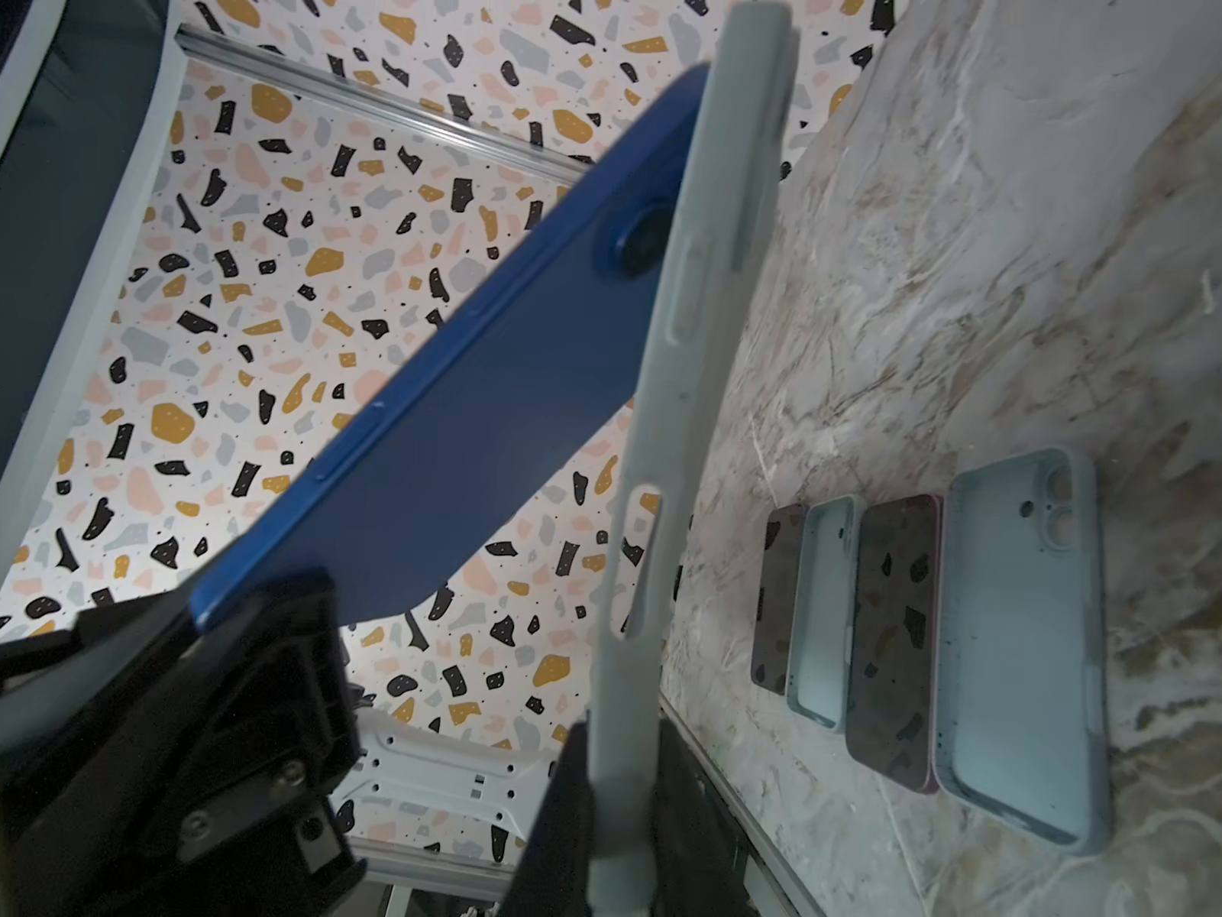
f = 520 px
> Sliding the camera sideways to get the phone case at x=1017, y=666 out of the shot quickest, which way should it move, left or right?
left
> In photo terms, if a rope tied to the phone case at x=1017, y=666 is pulled leftwards, does the phone case at x=1017, y=666 move away from the centre or toward the centre?
toward the centre
